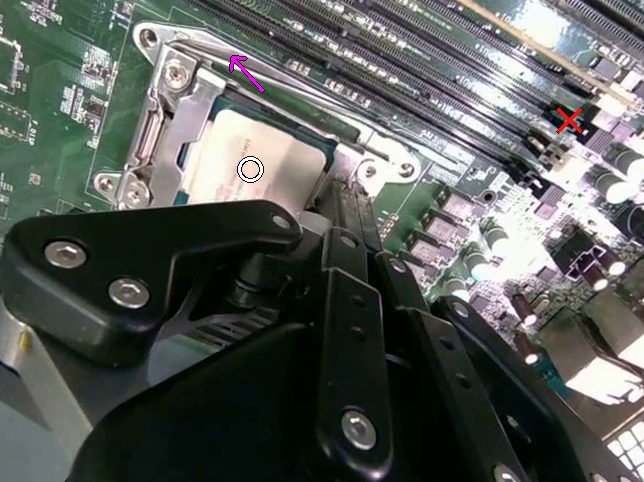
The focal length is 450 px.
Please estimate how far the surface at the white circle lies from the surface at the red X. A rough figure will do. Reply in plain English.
Roughly 101 mm.
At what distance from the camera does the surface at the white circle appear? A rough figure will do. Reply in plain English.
The depth is 151 mm.
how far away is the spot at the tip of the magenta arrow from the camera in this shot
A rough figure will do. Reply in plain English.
139 mm from the camera.
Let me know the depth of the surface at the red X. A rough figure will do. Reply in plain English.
It's about 137 mm away.
